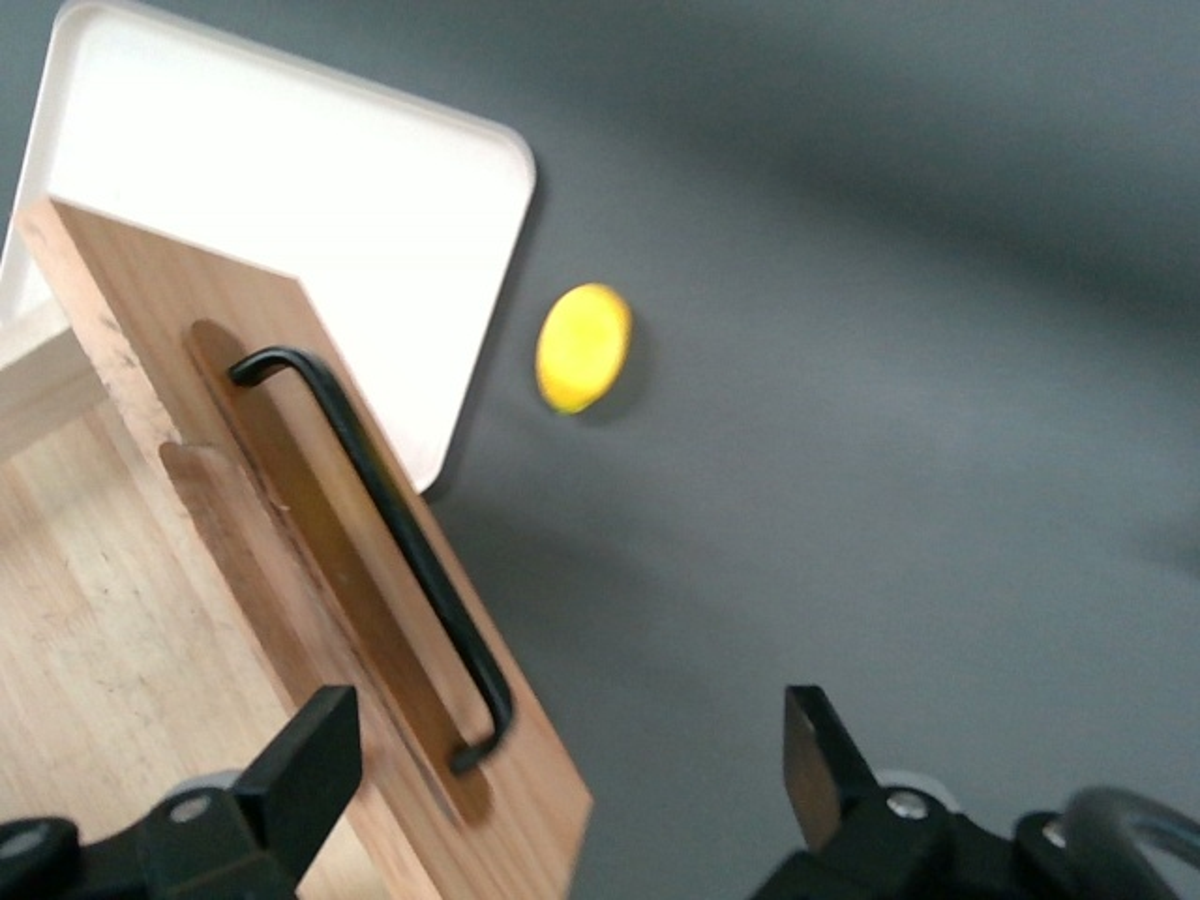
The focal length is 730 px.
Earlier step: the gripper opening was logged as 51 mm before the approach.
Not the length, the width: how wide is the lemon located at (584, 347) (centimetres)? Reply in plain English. From the image, the width of the lemon located at (584, 347) is estimated at 5.8 cm.
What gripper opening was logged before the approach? 51 mm.
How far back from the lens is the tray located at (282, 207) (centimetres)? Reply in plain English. The tray located at (282, 207) is at a depth of 51.7 cm.
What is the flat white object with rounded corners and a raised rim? It looks like a shallow white tray.
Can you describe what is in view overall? An open wooden drawer with a black bar handle is on the left, partly covering a white tray with rounded corners. A small yellow oval object that looks like a lemon lies on the grey surface. Two black gripper fingers show at the bottom edge.
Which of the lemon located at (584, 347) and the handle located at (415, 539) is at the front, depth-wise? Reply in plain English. Weighing the lemon located at (584, 347) against the handle located at (415, 539) for camera distance, the nearer is the handle.
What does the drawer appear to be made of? Light-coloured wood.
